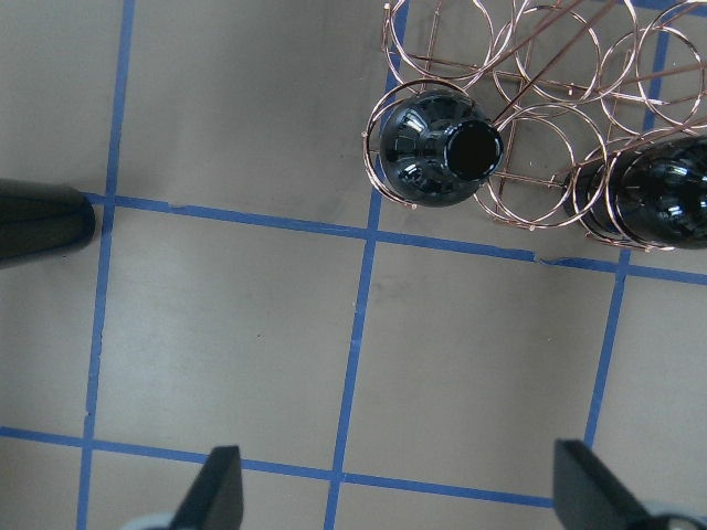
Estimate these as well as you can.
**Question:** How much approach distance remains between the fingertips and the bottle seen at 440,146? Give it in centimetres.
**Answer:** 7.9 cm more.

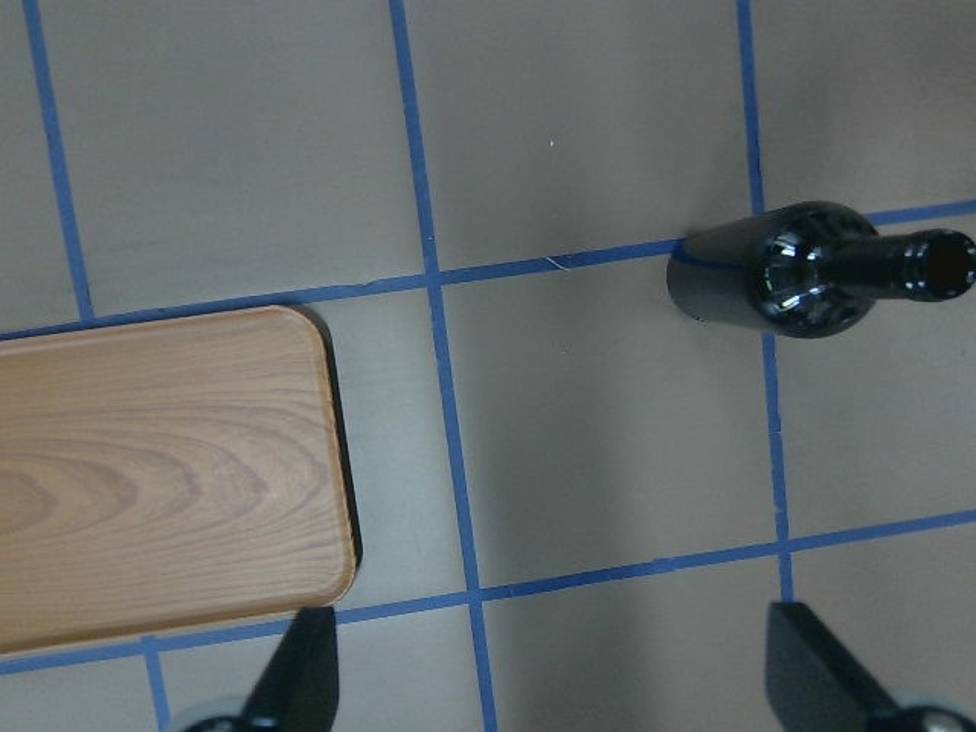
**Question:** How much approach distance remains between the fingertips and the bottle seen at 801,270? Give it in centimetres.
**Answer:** 20.4 cm more.

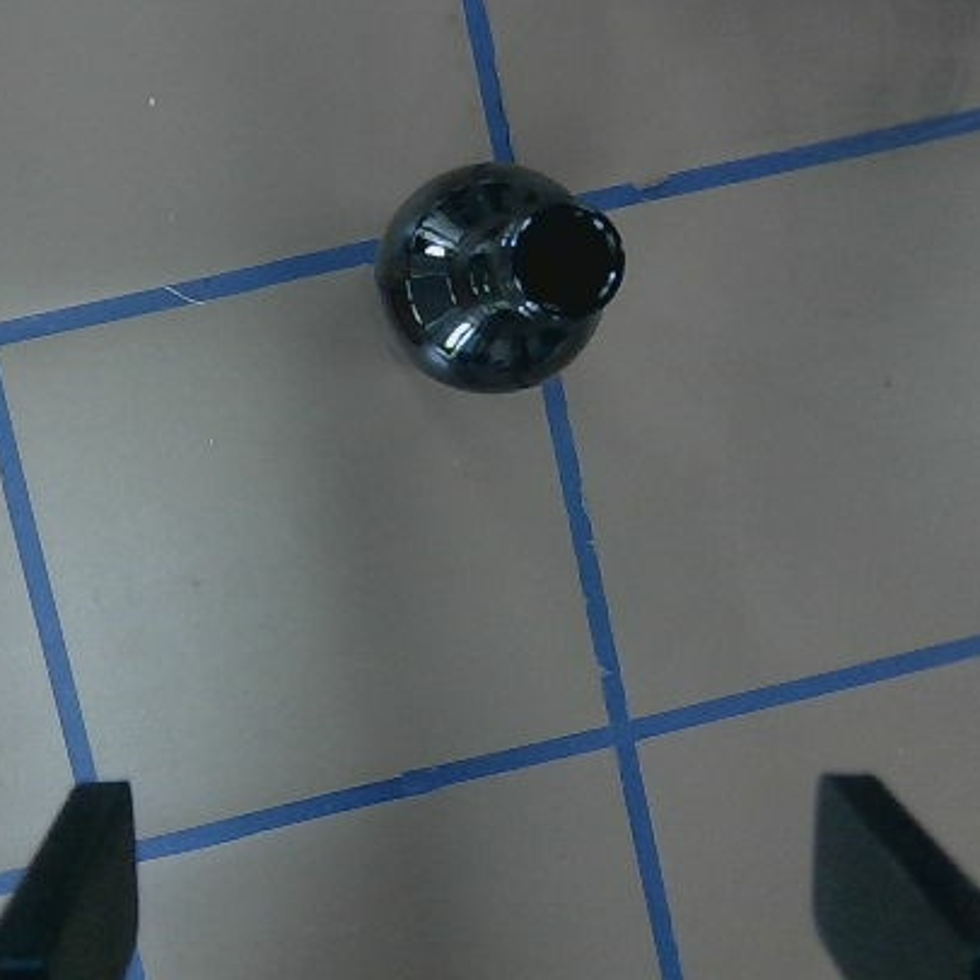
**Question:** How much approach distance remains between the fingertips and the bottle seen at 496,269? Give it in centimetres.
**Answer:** 10.9 cm more.

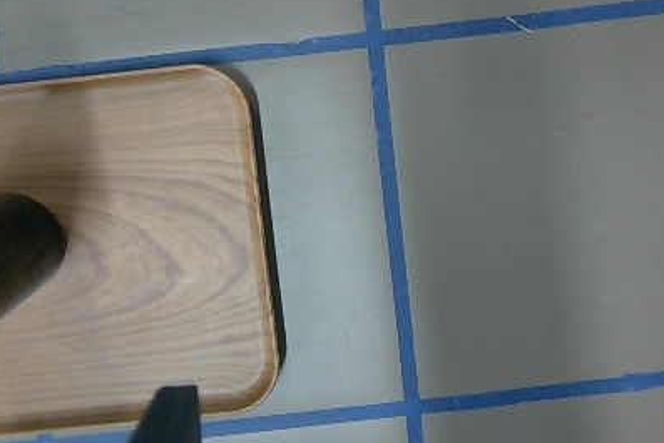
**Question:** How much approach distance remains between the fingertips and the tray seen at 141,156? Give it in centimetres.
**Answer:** 33.3 cm more.

